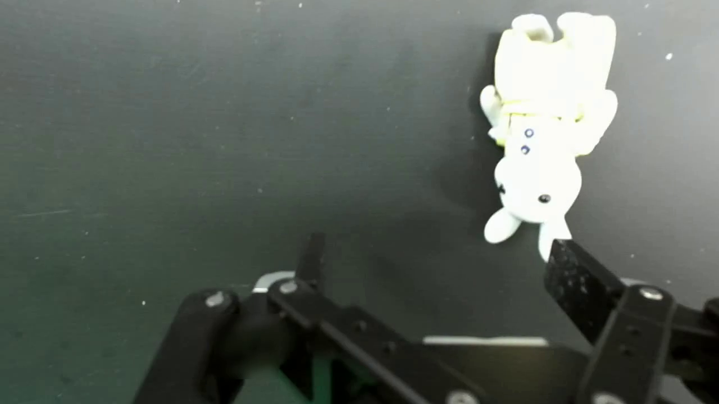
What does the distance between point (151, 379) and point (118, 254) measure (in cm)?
17.1

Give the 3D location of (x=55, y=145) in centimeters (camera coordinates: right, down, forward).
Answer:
(-15.5, -3.0, 20.9)

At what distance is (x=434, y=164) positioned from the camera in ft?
0.63

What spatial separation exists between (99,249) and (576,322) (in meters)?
0.23

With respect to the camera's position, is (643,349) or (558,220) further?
(558,220)

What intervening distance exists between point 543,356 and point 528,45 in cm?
11.5

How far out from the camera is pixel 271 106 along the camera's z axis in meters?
0.19

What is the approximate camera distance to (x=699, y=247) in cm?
19.2

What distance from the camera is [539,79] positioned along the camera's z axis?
152mm

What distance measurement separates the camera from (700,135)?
6.97 inches

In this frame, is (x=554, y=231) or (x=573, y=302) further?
(x=554, y=231)

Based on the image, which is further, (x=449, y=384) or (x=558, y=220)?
(x=558, y=220)

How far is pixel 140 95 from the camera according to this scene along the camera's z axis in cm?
19.6

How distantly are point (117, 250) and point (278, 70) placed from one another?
0.13 m

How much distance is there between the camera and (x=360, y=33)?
0.18m

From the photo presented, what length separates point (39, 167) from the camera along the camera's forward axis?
21.3 cm

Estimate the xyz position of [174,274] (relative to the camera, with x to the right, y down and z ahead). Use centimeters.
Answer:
(-10.2, 3.8, 22.5)

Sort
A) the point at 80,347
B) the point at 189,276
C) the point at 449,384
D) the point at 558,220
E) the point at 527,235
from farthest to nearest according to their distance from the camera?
1. the point at 80,347
2. the point at 189,276
3. the point at 527,235
4. the point at 558,220
5. the point at 449,384

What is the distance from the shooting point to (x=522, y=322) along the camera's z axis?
0.21m

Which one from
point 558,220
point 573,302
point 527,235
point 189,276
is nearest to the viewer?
point 573,302

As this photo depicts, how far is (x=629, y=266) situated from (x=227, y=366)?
0.19 m

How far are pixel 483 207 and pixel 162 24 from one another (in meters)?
0.17

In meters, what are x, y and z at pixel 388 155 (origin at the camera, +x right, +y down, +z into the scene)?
(0.013, -0.023, 0.194)
